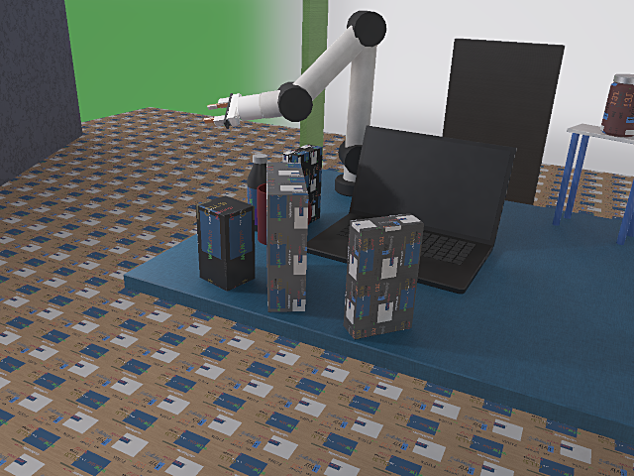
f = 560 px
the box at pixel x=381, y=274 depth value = 0.802 m
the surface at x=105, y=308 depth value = 2.587 m
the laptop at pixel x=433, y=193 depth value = 1.188 m
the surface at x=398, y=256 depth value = 0.800 m
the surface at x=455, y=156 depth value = 1.166 m
